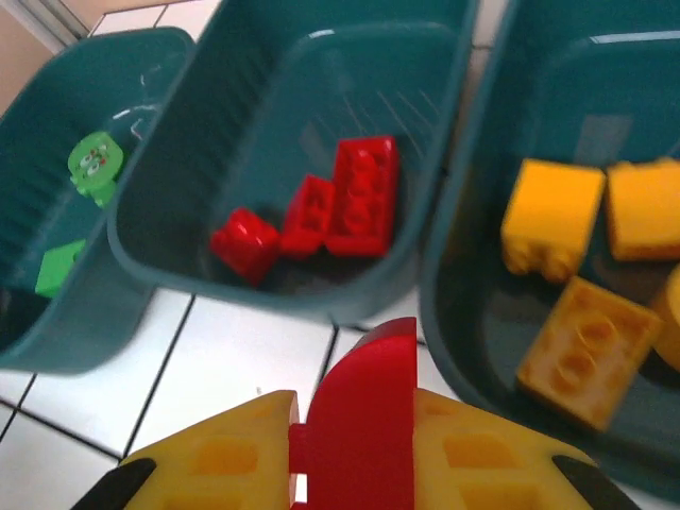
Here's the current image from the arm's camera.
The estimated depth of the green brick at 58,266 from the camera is 28.7 centimeters.
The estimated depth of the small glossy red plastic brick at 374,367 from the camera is 7.2 centimeters.
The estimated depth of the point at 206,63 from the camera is 25.9 centimeters.
